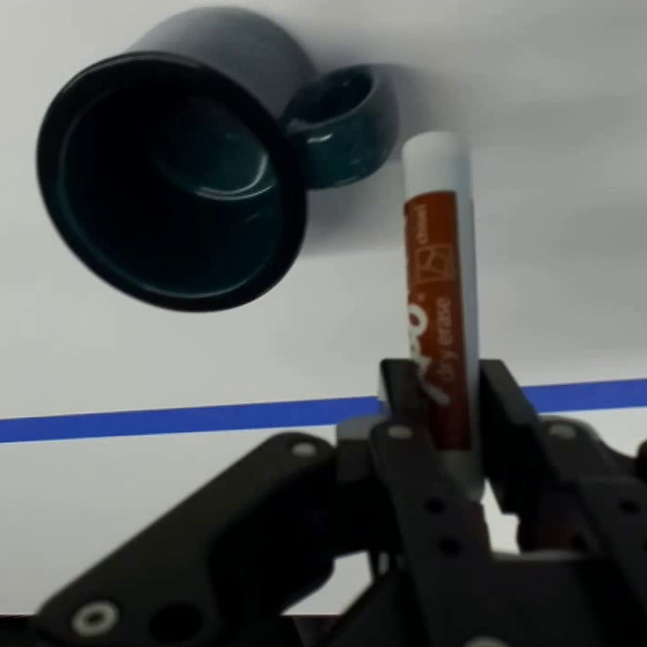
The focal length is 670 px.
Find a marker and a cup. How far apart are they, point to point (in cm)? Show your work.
Marker: at (436, 156), depth ≈ 15.9 cm
Cup: at (197, 130), depth ≈ 31.4 cm
Offset in the image plane ≈ 9.9 cm
Depth offset = 31.4 - 15.9 = 15.5 cm
Total distance = √(offset in the image plane² + depth offset²) = √(9.9² + 15.5²) = 18.4 cm
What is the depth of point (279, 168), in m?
0.240
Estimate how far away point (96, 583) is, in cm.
8.8
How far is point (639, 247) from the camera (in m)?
0.344
